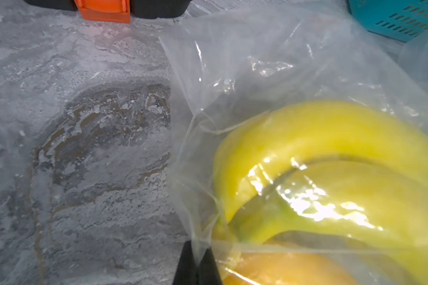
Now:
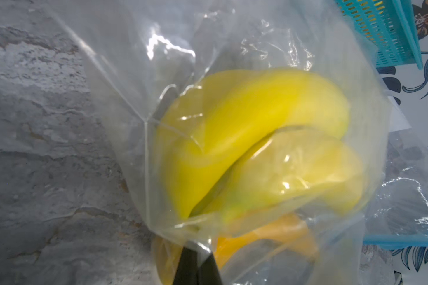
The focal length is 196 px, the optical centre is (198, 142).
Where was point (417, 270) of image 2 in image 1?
out of view
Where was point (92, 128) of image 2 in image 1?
[158, 248]
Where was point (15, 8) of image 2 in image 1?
[99, 168]
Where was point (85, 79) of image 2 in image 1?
[149, 206]
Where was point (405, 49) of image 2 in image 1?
out of view
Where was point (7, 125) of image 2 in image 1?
[101, 264]
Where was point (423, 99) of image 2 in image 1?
out of view
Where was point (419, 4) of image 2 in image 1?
out of view
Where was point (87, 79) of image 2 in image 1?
[151, 205]
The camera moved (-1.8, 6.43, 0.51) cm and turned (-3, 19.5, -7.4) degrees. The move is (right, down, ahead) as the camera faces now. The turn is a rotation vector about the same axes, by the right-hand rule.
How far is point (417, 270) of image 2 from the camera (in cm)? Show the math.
Match in image 1: out of view, so can't triangulate
Depth ~ 49.7 cm
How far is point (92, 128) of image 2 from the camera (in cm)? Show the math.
Match in image 1: (158, 248)
Lens distortion: small, but non-square pixels can throw off triangulation
Depth ~ 11.8 cm
